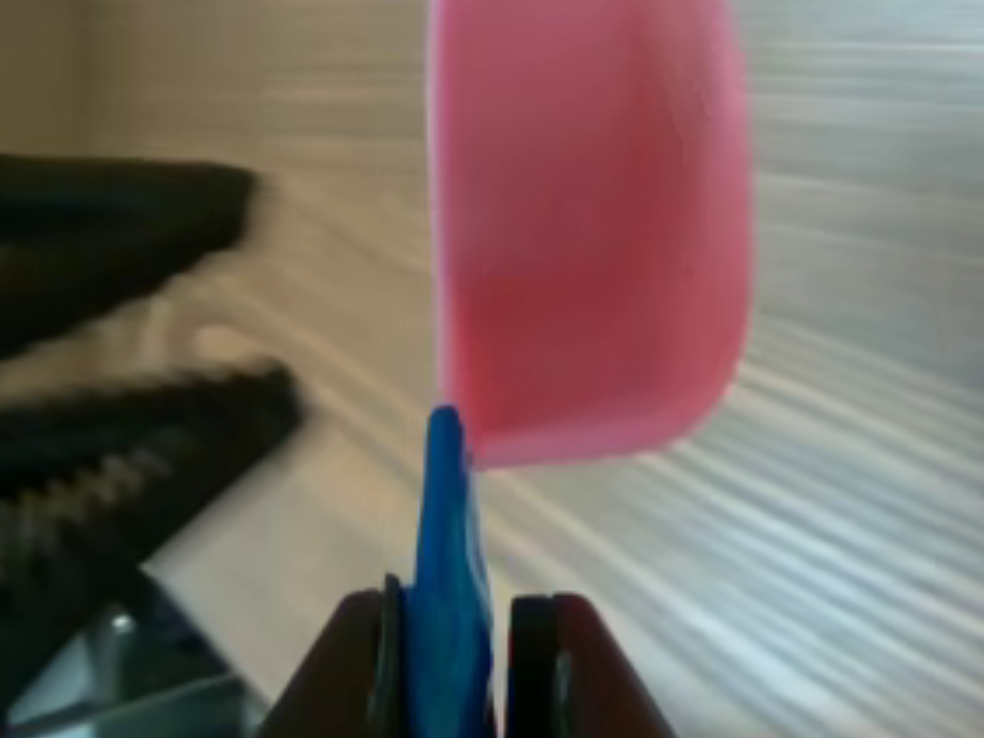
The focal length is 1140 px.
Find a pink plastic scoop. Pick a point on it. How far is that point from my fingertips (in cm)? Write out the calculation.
Where the fingertips would meet: pixel (472, 649), depth ≈ 9.5 cm
Pink plastic scoop: pixel (593, 141), depth ≈ 11.6 cm
Ahead = object depth − fingertip depth = 11.6 − 9.5 = 2.1 cm
Right of the fingertips ≈ 1.2 cm
Down from the fingertips ≈ -4.4 cm
Distance = √(ahead² + right² + down²) = √(2.1² + 1.2² + (-4.4)²) = 5.0 cm
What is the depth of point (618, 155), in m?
0.116
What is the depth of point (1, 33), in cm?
74.2
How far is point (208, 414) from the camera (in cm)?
17.4
